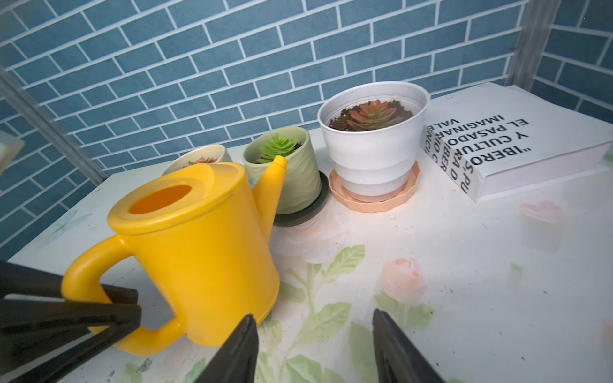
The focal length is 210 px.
Q1. i need the depth for point <444, 286>
Reply in plain English.
A1. Relative to the camera, point <444, 286> sits at a depth of 0.218 m.

Q2. Compute the depth of point <546, 13> in camera coordinates. Reply in plain English.
A2. Point <546, 13> sits 0.413 m from the camera.

Q3. How far off is point <530, 263> from whoever took this picture? Reply in plain English.
A3. From the lens, point <530, 263> is about 0.213 m away.

Q4. Checking: how far is point <530, 263> from point <362, 288>? Reply in plain English.
A4. distance from point <530, 263> to point <362, 288> is roughly 0.166 m

